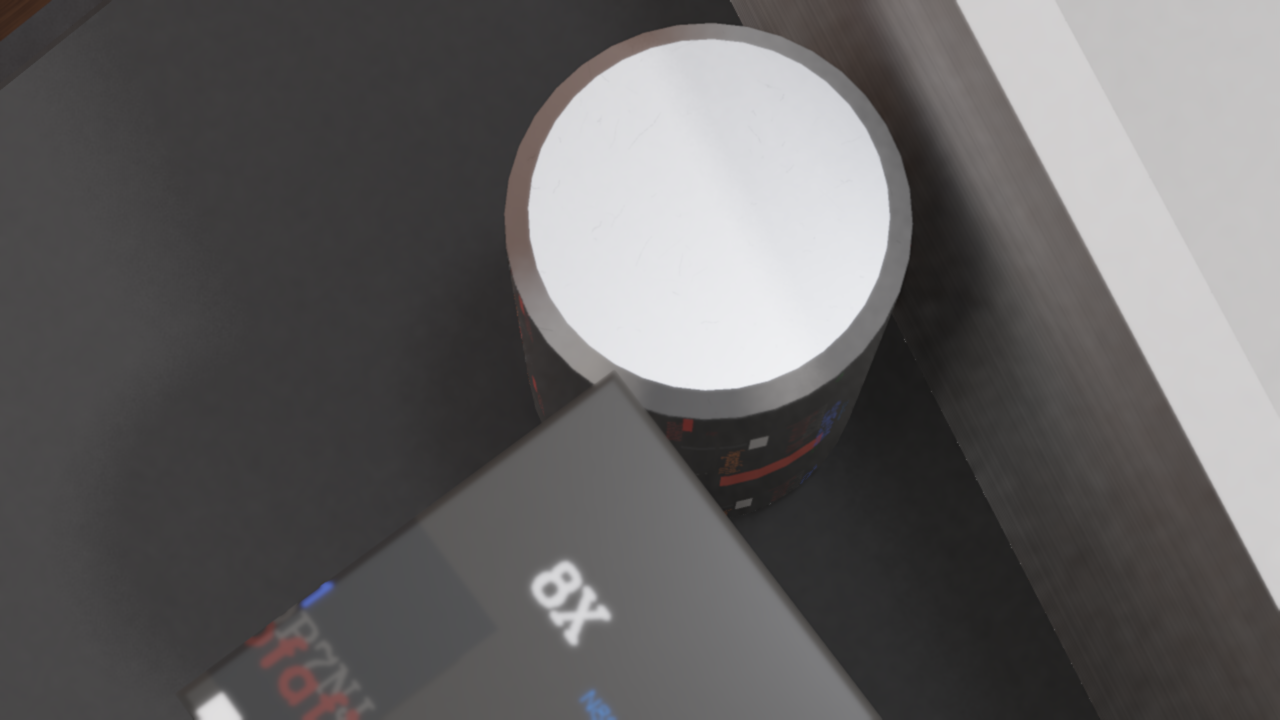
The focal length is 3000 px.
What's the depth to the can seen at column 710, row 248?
Approx. 18.9 inches
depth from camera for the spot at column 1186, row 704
Approx. 20.0 inches
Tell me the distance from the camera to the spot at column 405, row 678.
Approx. 11.3 inches
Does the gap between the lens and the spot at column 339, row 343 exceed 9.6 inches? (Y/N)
Y
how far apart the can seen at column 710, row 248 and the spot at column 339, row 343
Approx. 5.6 inches
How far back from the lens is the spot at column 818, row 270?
Approx. 18.9 inches
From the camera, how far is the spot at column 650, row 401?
Approx. 18.9 inches
